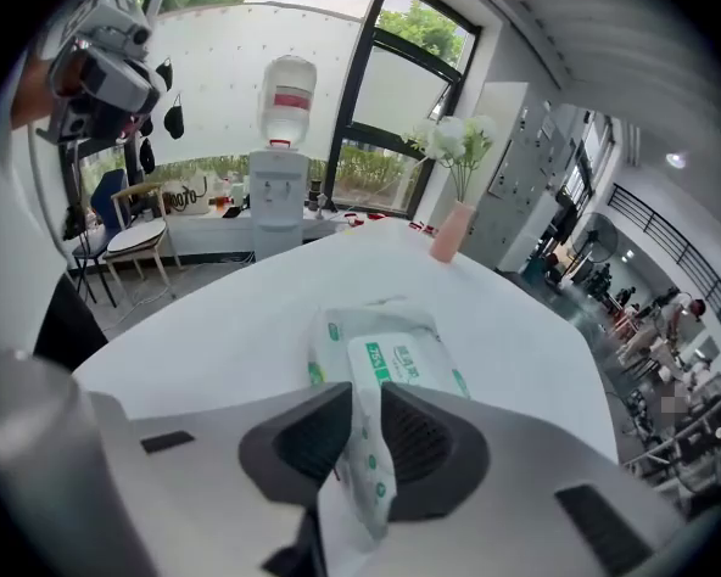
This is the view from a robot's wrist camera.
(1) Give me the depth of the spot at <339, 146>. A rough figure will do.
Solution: 123 centimetres
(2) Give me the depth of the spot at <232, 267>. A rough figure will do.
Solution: 129 centimetres
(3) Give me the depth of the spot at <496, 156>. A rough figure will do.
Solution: 94 centimetres
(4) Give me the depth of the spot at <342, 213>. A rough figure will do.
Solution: 159 centimetres
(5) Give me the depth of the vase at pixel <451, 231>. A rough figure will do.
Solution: 36 centimetres
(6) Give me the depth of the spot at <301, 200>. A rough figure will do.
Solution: 96 centimetres
